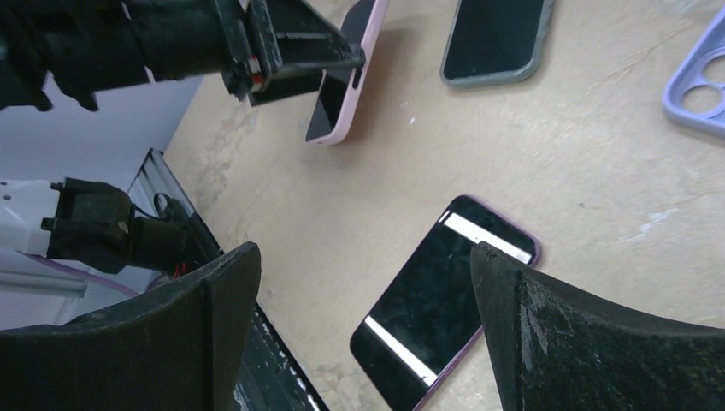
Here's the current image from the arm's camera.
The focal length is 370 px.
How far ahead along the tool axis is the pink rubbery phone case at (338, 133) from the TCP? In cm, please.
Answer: 15.7 cm
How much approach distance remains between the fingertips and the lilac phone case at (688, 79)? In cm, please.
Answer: 9.8 cm
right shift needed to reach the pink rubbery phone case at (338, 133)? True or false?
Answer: false
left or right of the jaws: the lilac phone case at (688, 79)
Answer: right
